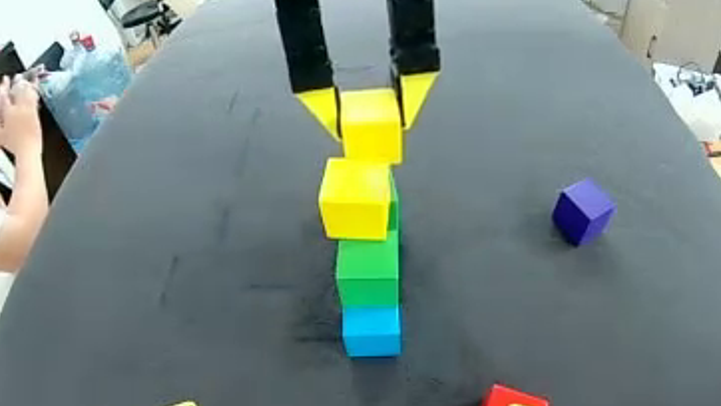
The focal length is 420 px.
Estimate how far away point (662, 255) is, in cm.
25.4
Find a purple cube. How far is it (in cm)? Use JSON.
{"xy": [584, 209], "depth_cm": 24.7}
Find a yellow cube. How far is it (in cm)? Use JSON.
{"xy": [355, 198], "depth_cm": 19.1}
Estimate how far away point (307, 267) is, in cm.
28.0
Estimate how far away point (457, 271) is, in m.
0.267
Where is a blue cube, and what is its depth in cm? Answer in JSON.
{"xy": [373, 329], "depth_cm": 21.7}
